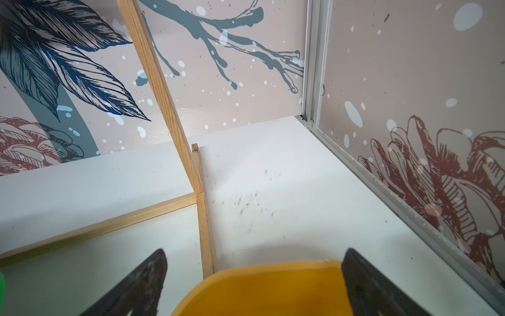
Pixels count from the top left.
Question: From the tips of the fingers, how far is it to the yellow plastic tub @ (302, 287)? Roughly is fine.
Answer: around 8 cm

